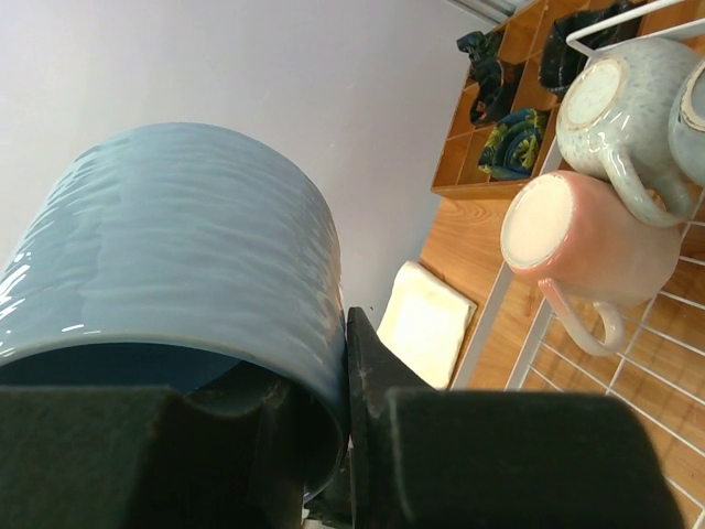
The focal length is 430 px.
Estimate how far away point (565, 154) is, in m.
0.318
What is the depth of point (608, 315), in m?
0.310
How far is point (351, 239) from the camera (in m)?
0.809
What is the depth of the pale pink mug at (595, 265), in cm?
30.0
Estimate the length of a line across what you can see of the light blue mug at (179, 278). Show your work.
Real size ≈ 8.1 cm
Endpoints: (30, 226), (344, 337)
Size in pixels = √((344 − 30)² + (337 − 226)²) = 333 px
